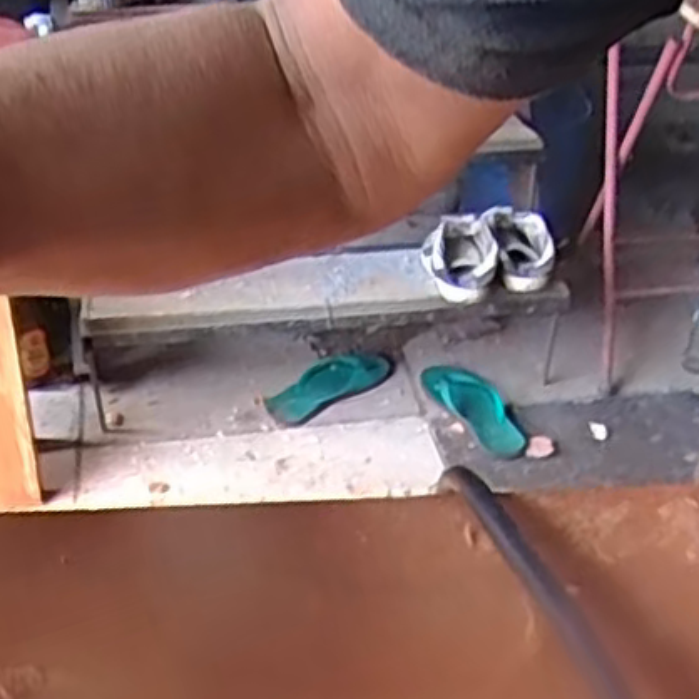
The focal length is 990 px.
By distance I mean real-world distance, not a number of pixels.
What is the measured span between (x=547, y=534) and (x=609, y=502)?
2.4cm

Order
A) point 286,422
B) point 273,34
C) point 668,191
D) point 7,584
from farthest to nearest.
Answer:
point 668,191 > point 286,422 > point 273,34 > point 7,584

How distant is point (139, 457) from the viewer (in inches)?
63.55

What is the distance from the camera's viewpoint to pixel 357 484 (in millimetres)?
1615

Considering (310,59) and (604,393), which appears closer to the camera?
(310,59)

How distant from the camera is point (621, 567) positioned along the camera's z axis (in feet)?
0.86

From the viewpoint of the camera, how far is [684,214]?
241.8cm

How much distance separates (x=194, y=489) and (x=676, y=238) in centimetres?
141.0

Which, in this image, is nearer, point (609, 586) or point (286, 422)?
point (609, 586)

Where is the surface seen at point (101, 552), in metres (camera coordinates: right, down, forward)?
(-0.066, 0.054, 0.260)

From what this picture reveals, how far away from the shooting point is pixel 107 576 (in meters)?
0.25

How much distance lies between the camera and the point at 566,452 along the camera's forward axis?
5.552 feet

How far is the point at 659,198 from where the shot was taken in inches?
94.05

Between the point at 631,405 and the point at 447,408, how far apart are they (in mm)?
327

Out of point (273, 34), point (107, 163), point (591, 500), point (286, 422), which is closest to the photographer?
point (591, 500)

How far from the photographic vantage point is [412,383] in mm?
1831

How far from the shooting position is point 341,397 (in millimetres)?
1783

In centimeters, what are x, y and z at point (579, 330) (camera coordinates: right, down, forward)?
(44.3, -3.7, 191.2)

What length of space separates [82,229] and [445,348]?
1.62 meters

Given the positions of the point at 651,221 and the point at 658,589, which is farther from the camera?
the point at 651,221

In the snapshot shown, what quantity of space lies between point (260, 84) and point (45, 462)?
1.33 metres

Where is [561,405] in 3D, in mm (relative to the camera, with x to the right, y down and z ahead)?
(381, 101, 1783)

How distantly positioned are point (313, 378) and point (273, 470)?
9.53 inches
